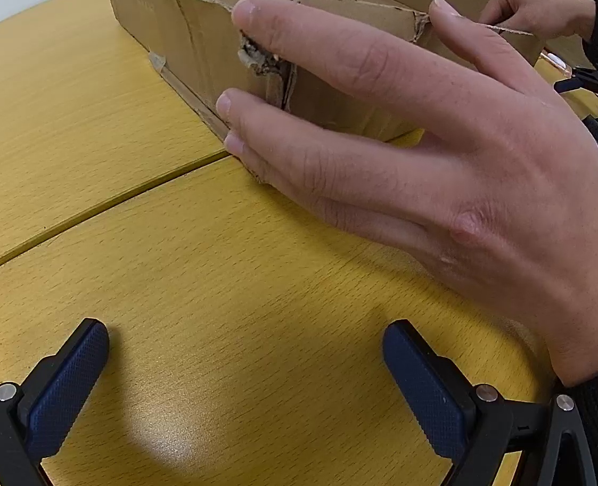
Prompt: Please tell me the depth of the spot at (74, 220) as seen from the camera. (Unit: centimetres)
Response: ~13.4 cm.

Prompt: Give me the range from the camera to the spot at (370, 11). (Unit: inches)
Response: ~3.7 in.

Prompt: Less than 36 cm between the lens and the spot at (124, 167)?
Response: Yes.

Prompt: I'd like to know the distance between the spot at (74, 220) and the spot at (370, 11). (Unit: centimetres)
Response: ~16.2 cm.

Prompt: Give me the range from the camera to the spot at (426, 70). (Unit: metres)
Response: ~0.066 m.

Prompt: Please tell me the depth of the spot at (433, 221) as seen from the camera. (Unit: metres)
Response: ~0.085 m.

